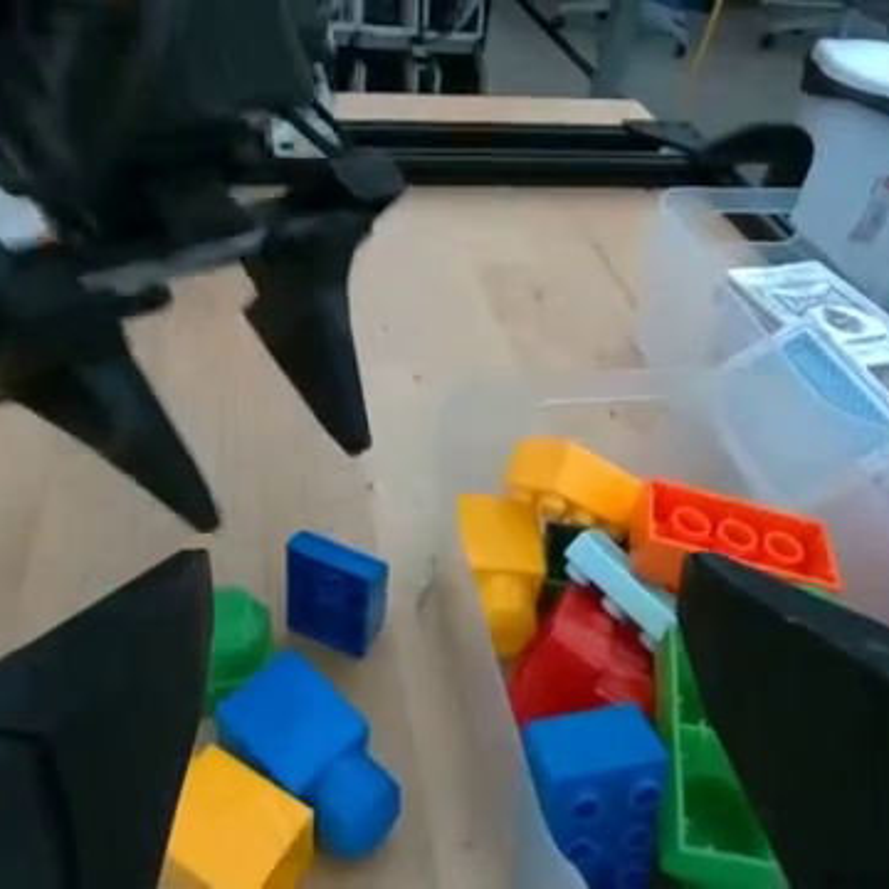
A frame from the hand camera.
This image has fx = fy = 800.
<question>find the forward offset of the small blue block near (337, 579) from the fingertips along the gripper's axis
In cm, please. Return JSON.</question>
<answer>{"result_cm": 14.3}</answer>
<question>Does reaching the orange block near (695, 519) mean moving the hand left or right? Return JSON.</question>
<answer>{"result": "right"}</answer>
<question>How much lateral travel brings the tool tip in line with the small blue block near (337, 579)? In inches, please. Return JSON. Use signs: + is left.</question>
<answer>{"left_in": 1.0}</answer>
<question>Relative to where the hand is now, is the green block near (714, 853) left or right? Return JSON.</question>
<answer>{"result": "right"}</answer>
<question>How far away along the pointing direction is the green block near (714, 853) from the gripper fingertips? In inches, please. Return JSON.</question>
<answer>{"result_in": 2.1}</answer>
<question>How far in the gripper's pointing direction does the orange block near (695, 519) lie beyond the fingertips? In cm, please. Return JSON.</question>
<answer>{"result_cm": 15.3}</answer>
